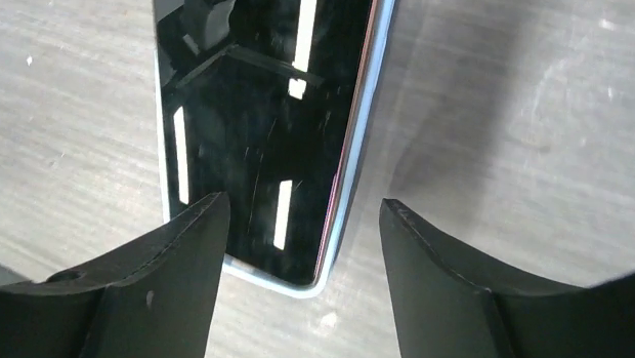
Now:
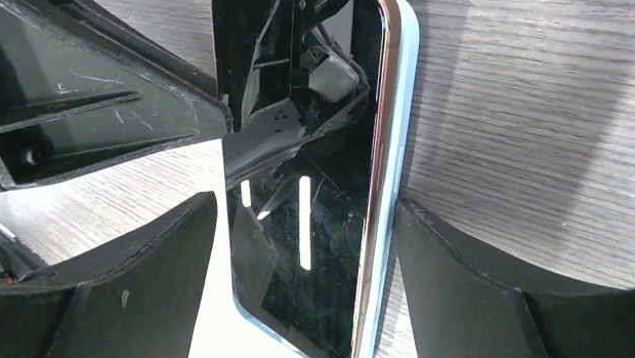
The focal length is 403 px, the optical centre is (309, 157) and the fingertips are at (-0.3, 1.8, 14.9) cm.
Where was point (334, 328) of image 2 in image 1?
[299, 241]
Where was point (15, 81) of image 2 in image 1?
out of view
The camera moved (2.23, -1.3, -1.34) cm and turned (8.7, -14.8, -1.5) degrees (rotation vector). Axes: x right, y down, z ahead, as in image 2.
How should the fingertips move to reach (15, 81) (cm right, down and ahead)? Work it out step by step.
Same point in image 1: out of view, so can't triangulate
Depth ≈ 13.4 cm
Right of the camera = (x - centre x) * depth / focal length = (15 - 309) * 13.4 / 403 = -9.8 cm
Down from the camera = (y - centre y) * depth / focal length = (81 - 157) * 13.4 / 403 = -2.5 cm
Offset = (right, down, depth) - fingertips = (-9.8, -2.5, 13.4) - (-0.3, 1.8, 14.9) = (-9.5, -4.3, -1.5) cm
If I closed now, would that point be between the fingertips? no
